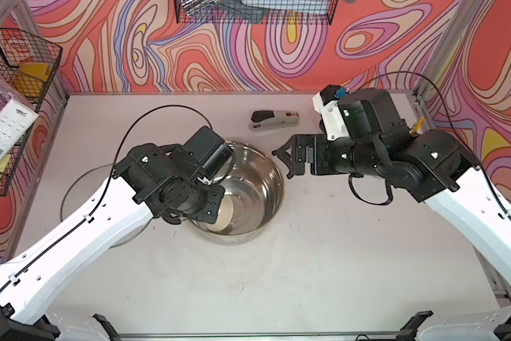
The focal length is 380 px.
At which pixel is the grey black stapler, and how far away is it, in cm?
(260, 120), 110.3 cm
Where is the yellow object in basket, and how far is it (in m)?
(29, 79), 0.790 m
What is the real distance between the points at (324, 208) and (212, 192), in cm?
44.7
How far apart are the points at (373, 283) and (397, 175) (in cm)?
54.6
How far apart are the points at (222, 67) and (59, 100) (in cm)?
55.0
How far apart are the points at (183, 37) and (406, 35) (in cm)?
65.8
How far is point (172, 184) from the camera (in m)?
0.463
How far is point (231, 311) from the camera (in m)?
0.821
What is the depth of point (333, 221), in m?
0.942
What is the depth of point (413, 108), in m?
1.217
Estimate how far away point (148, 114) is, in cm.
57.7
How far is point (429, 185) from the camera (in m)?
0.448
